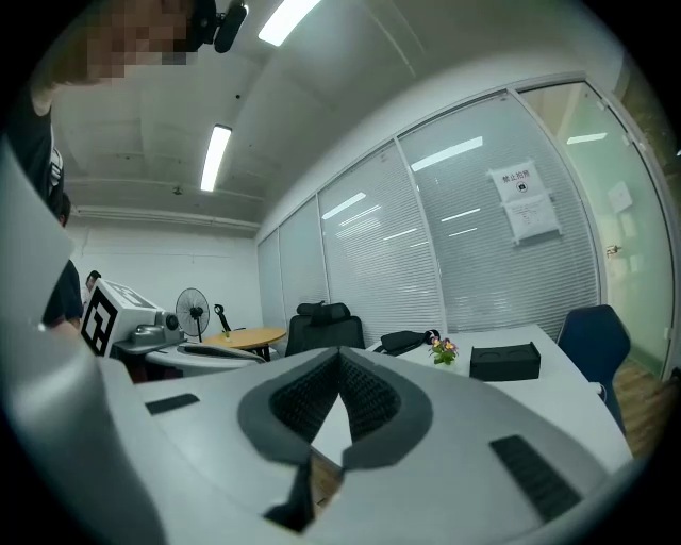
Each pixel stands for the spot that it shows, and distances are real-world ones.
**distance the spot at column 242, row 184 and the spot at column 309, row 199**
The segment joining the spot at column 242, row 184 and the spot at column 309, row 199 has a length of 6.8 ft.

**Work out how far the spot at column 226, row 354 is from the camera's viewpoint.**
From the look of it, the spot at column 226, row 354 is 0.5 ft from the camera.

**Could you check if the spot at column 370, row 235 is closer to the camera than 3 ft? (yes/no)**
No

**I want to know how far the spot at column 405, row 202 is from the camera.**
In this image, the depth of the spot at column 405, row 202 is roughly 3.7 ft.

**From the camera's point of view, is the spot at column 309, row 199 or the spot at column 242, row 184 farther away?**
Ranking the spot at column 242, row 184 and the spot at column 309, row 199 by depth, the farther comes out as the spot at column 242, row 184.

